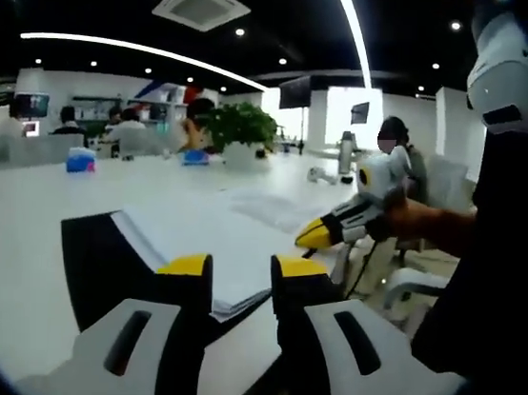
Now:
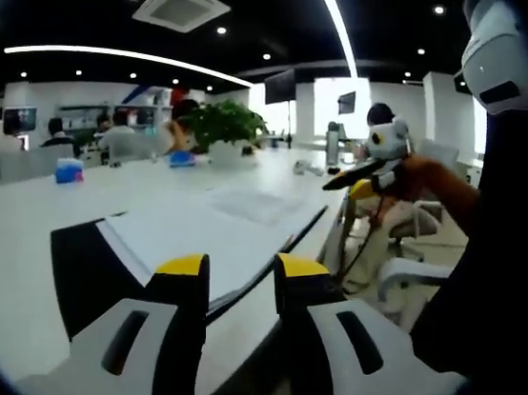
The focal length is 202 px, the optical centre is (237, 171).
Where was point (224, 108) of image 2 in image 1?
[242, 109]
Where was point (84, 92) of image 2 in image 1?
[98, 84]
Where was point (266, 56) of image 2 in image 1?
[282, 61]
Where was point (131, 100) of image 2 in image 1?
[144, 95]
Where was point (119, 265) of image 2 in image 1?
[134, 258]
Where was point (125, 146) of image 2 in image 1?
[134, 140]
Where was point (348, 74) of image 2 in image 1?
[362, 85]
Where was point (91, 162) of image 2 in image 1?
[102, 154]
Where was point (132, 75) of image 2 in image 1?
[147, 70]
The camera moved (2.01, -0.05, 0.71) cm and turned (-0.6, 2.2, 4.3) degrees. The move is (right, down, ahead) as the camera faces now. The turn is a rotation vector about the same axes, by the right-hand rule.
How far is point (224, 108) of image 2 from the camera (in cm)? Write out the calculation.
In image 1: (242, 109)
Lens distortion: small
Corrected for the turn = (242, 109) rotated by (0.6, -2.2, -4.3) degrees = (229, 107)
Parallax in x = 229 − 224 = 5 px, too small to triangulate
Depth by eye ≈ 83.6 cm
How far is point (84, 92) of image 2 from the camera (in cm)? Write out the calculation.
In image 1: (98, 84)
Lens distortion: too large to triangulate
Depth by eye ≈ 368.1 cm
